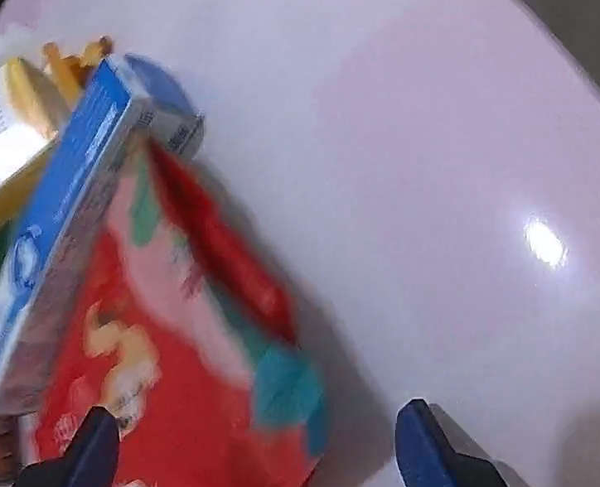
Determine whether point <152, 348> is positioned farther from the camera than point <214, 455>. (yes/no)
yes
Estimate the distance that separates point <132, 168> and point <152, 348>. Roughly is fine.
7 cm
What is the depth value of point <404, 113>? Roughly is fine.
14 cm
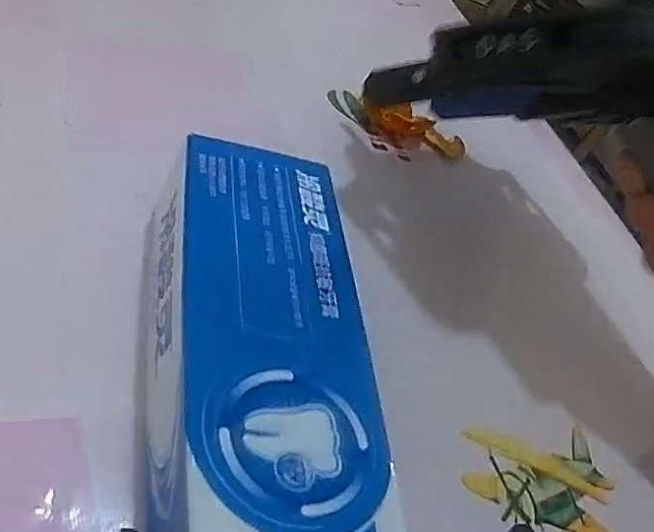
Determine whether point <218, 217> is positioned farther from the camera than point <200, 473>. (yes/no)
yes
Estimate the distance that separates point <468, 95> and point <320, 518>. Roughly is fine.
17 cm
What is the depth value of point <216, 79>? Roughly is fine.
27 cm
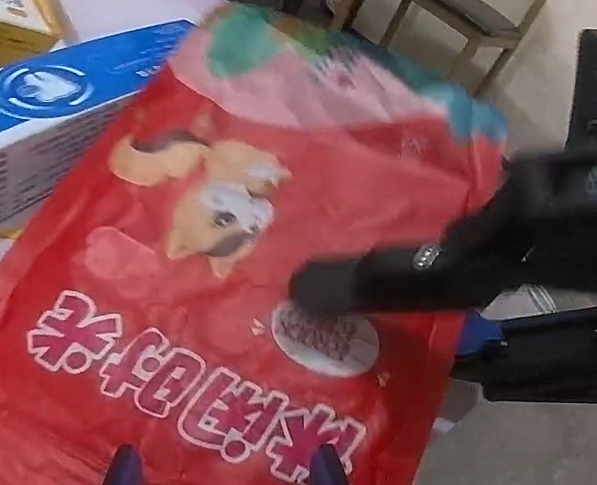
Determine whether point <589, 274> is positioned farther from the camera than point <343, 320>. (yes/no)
no
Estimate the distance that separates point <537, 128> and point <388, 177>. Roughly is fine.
149 cm
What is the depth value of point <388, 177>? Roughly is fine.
19 cm
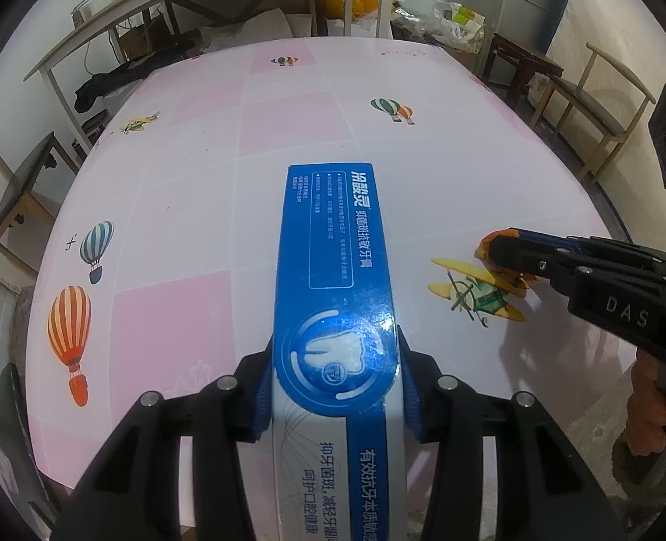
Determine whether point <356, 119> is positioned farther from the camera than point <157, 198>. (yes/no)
yes
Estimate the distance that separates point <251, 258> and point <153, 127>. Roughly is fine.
25 cm
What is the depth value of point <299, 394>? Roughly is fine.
9 cm
